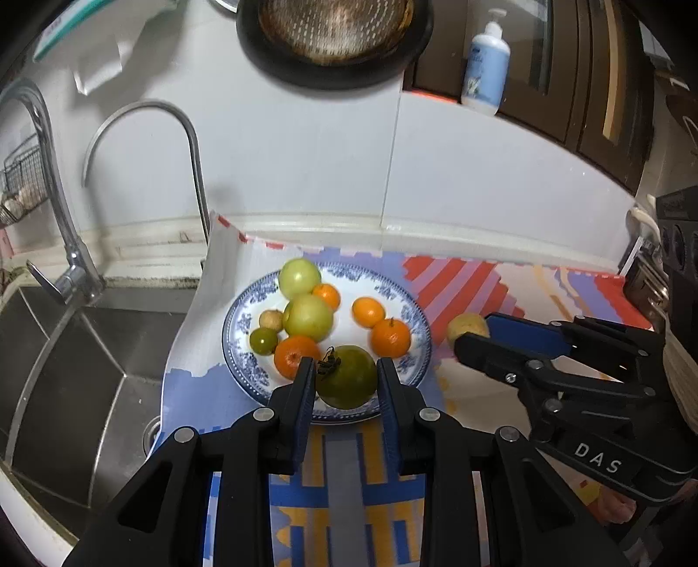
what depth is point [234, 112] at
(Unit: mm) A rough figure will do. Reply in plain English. Somewhere near 260 mm.
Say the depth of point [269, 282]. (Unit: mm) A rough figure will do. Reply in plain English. I'd estimate 323 mm.
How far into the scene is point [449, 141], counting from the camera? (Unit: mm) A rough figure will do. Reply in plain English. It's roughly 300 mm from the lens.
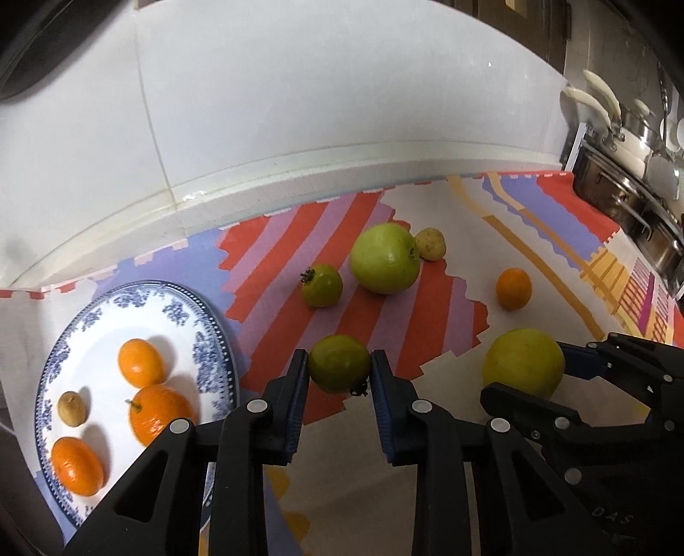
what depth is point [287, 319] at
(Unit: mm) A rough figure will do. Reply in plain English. Somewhere near 176 mm.
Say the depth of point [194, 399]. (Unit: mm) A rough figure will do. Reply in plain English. I'd estimate 128 mm.
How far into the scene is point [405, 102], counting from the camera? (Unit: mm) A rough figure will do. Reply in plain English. It's roughly 221 mm from the lens.
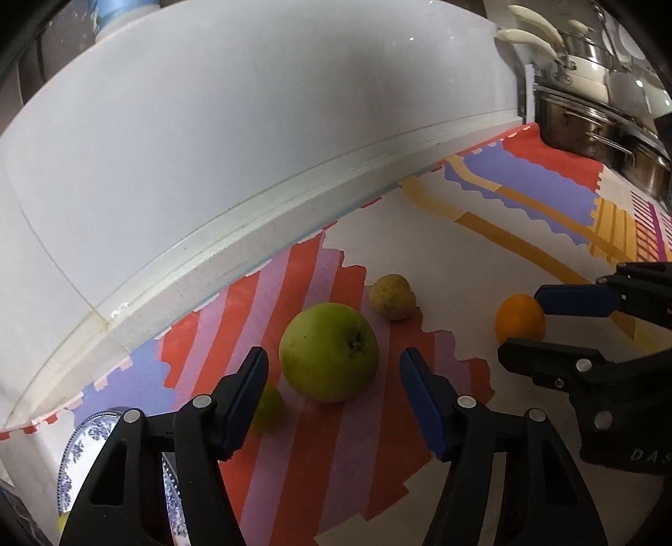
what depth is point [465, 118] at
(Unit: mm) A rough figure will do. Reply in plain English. Somewhere near 275 mm.
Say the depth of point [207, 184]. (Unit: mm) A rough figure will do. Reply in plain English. I'd estimate 167 mm.
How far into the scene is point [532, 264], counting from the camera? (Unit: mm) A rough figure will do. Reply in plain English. It's roughly 157 mm from the lens.
